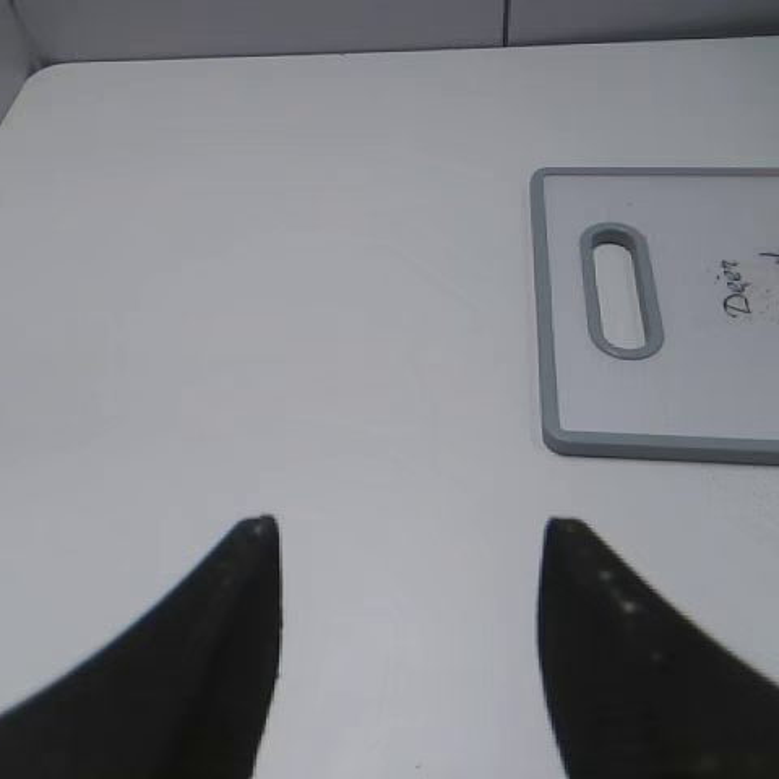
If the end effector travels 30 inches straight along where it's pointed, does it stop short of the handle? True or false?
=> false
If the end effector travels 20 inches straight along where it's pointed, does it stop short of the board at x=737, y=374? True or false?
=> false
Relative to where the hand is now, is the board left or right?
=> The answer is right.
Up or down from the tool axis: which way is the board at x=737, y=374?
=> You'd move down.
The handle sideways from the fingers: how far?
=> Just about 5.3 inches to the right.
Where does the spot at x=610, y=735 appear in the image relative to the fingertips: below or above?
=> In the image, the spot at x=610, y=735 is below the fingertips.
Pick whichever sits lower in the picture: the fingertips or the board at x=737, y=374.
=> In the picture, the fingertips appear lower than the board at x=737, y=374.
